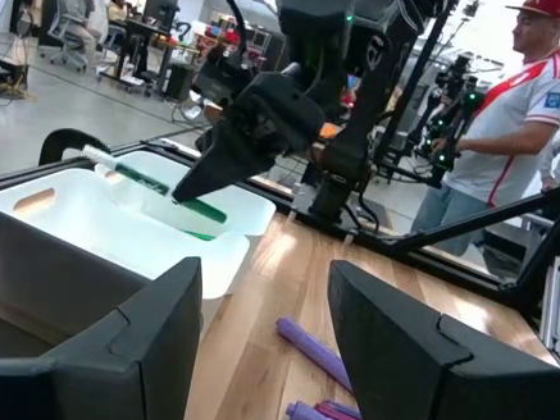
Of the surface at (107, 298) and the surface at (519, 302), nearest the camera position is the surface at (107, 298).
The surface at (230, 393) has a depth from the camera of 12.2 inches.
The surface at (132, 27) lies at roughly 163.6 inches from the camera.
